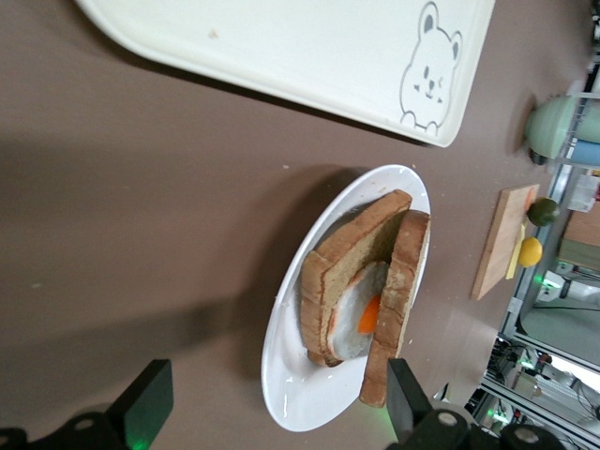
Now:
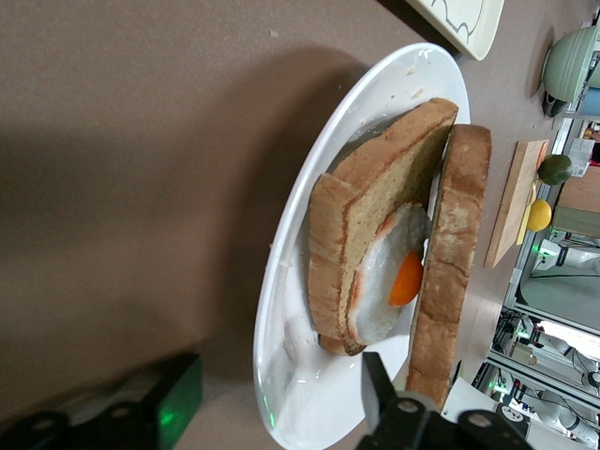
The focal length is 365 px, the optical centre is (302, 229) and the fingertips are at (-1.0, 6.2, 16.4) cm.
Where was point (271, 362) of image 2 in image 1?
[274, 365]
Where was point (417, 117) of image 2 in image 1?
[380, 207]
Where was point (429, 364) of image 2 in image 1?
[376, 374]
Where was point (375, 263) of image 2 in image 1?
[347, 304]
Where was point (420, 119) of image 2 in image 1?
[382, 208]
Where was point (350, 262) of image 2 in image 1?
[328, 303]
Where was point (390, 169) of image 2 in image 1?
[356, 245]
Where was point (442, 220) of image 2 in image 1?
[388, 280]
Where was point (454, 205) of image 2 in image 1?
[396, 271]
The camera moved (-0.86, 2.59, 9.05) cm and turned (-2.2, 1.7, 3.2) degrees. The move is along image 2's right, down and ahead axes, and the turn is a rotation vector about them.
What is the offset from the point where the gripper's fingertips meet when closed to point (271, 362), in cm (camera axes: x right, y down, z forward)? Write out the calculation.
Same point in image 1: (274, 365)
Lens distortion: small
Without the rotation = (274, 365) rotated by (2.2, -1.7, -3.2) degrees = (271, 351)
Shift in y = 351 - 362 = -11 px
Pixels from centre = 351 - 229 = 122 px
Depth = (focal length · move down - pixels from centre · move ahead) / shift = (365 · 2.59 - 122 · 9.05) / (-11) = (945.35 - 1104.1) / (-11) = -158.75 / (-11) = 14.4 cm
Right of the camera = (x - centre x) · depth / focal length = (271 - 302) · 14.4 / 365 = -1.2 cm
Down from the camera = (y - centre y) · depth / focal length = (362 - 229) · 14.4 / 365 = 5.2 cm
From the fingertips = (right, down, depth) - fingertips = (-1.2, 5.2, 14.4) - (-1.0, 6.2, 16.4) = (-0.2, -1.0, -2.0) cm
Between the fingers? maybe
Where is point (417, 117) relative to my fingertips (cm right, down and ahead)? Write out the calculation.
Same point in image 1: (380, 207)
Lens distortion: small
Without the rotation = (380, 207) rotated by (2.2, -1.7, -3.2) degrees = (367, 189)
Shift in y = 189 - 117 = 72 px
Pixels from centre = 189 - 229 = -40 px
Depth = (focal length · move down - pixels from centre · move ahead) / shift = (365 · 2.59 - (-40) · 9.05) / 72 = (945.35 - (-362)) / 72 = 1307.35 / 72 = 18.2 cm
Right of the camera = (x - centre x) · depth / focal length = (417 - 302) · 18.2 / 365 = 5.7 cm
Down from the camera = (y - centre y) · depth / focal length = (117 - 229) · 18.2 / 365 = -5.6 cm
From the fingertips = (right, down, depth) - fingertips = (5.7, -5.6, 18.2) - (-1.0, 6.2, 16.4) = (6.7, -11.8, 1.8) cm
Between the fingers? no
